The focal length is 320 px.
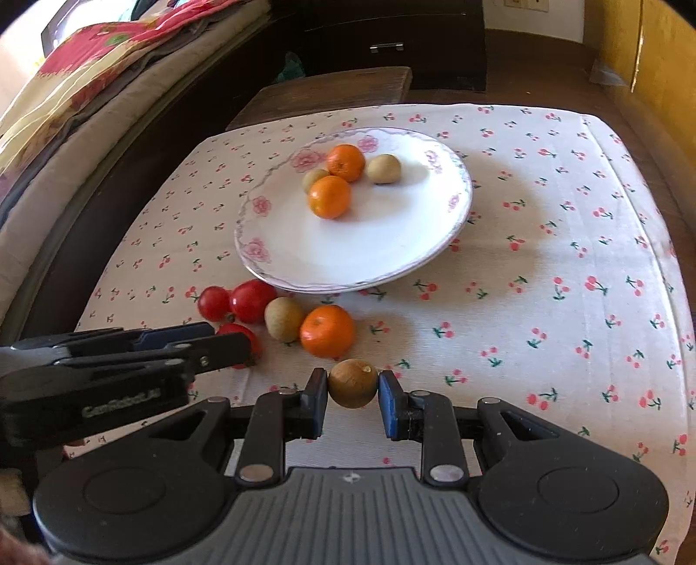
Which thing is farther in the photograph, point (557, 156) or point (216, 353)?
point (557, 156)

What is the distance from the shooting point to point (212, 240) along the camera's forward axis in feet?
0.961

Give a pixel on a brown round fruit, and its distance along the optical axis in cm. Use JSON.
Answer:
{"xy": [352, 383], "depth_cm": 13.1}

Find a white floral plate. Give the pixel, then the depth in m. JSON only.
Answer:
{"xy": [348, 257], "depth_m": 0.236}

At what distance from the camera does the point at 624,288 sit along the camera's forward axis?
0.554 ft

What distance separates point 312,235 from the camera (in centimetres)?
25.6

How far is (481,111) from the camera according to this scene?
29.7 centimetres

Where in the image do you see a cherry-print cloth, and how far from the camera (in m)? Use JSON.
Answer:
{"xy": [565, 260], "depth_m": 0.194}

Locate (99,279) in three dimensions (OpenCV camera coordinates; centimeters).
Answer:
(-31.3, -2.9, 31.4)

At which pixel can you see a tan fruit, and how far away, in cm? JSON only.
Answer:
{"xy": [284, 318], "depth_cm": 20.3}

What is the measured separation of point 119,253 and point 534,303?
1.433 ft

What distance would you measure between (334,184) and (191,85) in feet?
1.571

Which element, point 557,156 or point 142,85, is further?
point 142,85

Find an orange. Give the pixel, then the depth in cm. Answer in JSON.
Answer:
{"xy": [326, 331], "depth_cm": 19.2}

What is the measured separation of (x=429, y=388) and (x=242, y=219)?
0.629 feet

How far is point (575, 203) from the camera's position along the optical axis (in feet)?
0.702

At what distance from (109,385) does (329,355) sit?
0.130m

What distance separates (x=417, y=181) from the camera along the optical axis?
10.03 inches

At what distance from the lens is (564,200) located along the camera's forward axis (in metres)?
0.218

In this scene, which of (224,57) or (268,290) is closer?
(268,290)

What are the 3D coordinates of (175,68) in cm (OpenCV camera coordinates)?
(-31.1, -41.4, 39.8)

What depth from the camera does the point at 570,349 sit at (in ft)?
0.544
